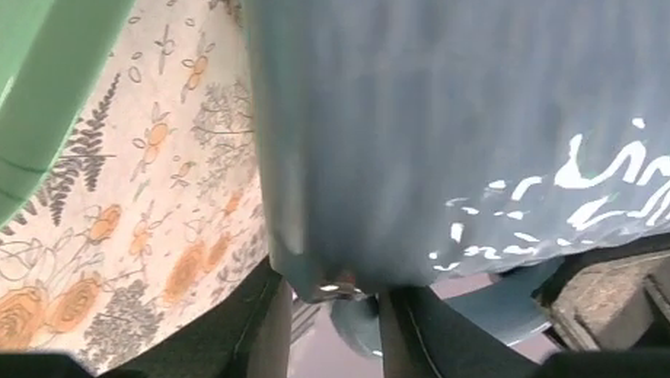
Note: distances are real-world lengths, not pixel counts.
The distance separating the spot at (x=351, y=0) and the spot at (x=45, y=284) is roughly 205mm.
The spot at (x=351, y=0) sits 87mm from the camera.
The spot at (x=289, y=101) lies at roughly 94mm from the camera.
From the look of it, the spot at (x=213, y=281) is 435mm from the camera.
